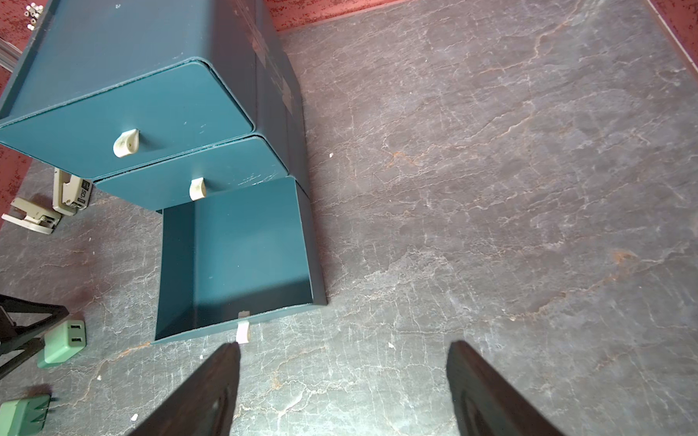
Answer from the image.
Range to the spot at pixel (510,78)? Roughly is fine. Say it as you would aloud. Three hundred seventy-one millimetres
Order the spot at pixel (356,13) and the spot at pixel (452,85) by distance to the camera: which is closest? The spot at pixel (452,85)
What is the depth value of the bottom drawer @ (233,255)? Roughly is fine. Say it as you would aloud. Three hundred fifty-nine millimetres
